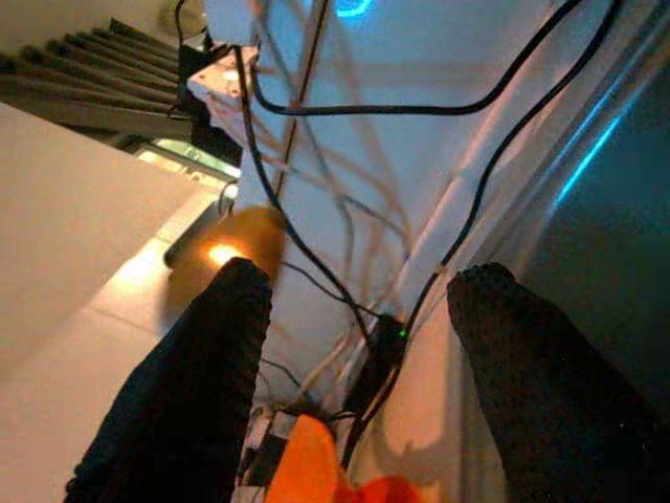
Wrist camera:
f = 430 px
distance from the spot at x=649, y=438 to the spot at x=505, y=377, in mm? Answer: roughly 24 mm
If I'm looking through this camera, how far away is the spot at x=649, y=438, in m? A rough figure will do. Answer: roughly 0.06 m
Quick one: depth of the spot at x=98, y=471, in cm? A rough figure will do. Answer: roughly 6 cm
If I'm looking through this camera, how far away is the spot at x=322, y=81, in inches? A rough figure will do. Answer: roughly 14 in
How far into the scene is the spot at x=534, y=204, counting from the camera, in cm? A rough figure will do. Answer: roughly 28 cm
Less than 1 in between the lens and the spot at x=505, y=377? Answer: no
